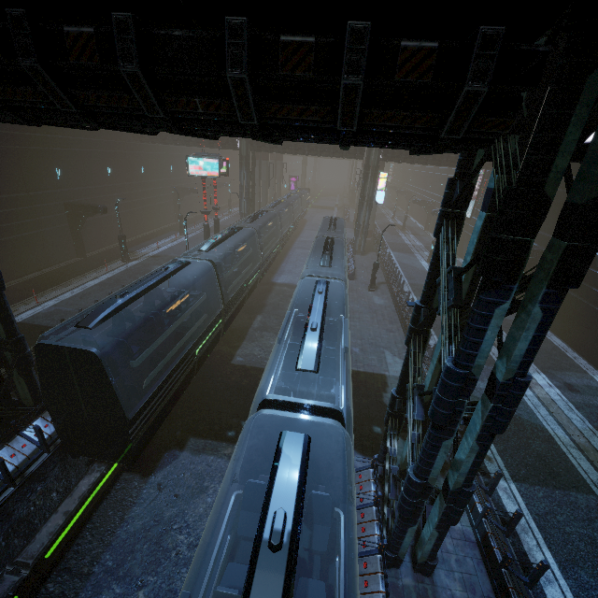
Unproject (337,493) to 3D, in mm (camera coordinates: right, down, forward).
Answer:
(944, 4742, 7277)

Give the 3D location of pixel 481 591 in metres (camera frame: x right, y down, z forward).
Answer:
(4.76, 7.63, 7.79)

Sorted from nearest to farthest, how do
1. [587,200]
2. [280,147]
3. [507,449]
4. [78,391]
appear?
[587,200] → [78,391] → [507,449] → [280,147]

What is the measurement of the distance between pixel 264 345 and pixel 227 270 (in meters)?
5.25

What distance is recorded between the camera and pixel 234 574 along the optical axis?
16.0ft

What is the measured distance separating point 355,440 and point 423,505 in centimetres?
499

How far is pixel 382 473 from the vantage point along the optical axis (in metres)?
10.0

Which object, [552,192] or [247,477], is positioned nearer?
[552,192]

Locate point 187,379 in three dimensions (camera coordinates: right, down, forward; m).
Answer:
(-5.00, 3.62, 13.38)

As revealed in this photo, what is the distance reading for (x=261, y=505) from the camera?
569 cm

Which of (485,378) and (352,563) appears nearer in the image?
(352,563)

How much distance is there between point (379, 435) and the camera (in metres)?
12.0

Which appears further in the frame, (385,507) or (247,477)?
(385,507)

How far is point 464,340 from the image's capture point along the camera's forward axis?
5086 mm

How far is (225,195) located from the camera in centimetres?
6266

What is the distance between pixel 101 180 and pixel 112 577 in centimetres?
3236

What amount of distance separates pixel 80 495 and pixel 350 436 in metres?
9.35

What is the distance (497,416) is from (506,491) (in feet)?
24.3

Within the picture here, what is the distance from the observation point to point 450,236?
648 cm

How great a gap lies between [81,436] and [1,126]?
23.5 m

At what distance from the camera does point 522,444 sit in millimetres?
12148

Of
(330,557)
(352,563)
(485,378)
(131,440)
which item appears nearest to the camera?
(330,557)

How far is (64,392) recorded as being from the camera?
904 cm
